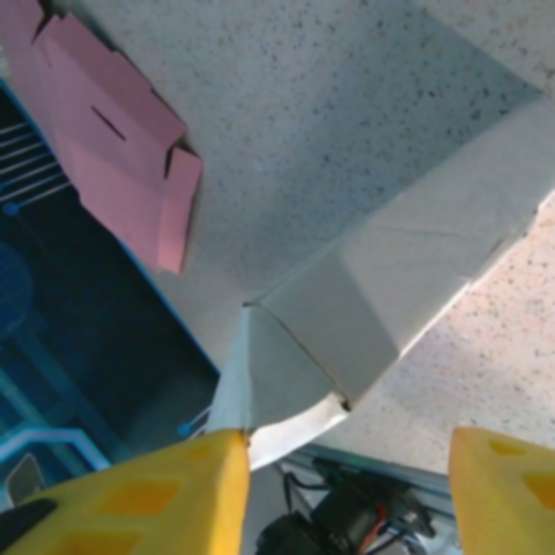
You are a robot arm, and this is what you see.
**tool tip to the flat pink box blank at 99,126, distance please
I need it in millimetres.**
396 mm

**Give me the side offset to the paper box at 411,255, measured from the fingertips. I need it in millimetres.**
Right: 16 mm

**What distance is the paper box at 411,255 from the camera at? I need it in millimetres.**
116 mm

